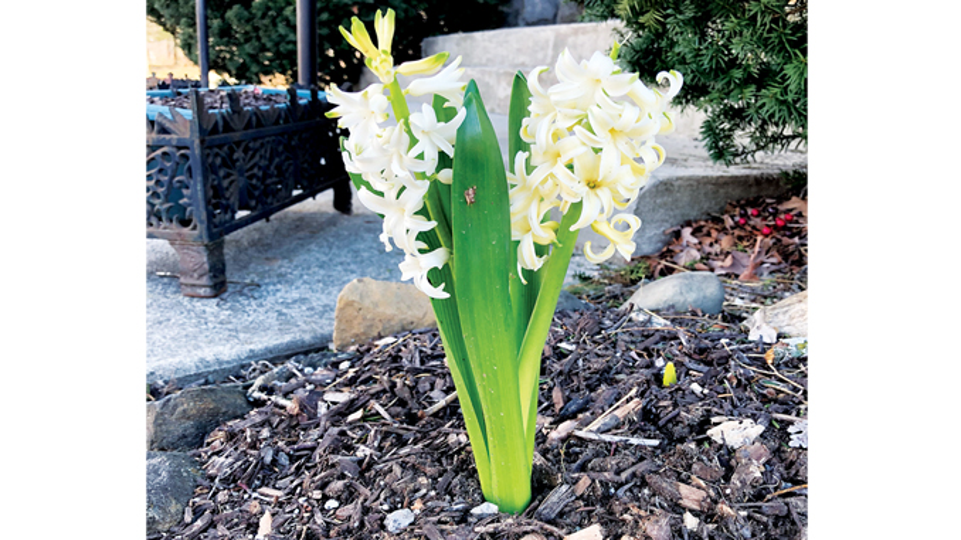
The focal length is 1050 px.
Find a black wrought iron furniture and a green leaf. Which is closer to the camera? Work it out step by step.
Black wrought iron furniture: at (234, 175), depth ~ 113.8 cm
Green leaf: at (489, 298), depth ~ 61.9 cm
Comparison: 61.9 < 113.8
Answer: green leaf
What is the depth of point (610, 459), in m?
0.696
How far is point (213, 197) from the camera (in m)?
1.115
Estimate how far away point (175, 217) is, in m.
1.095
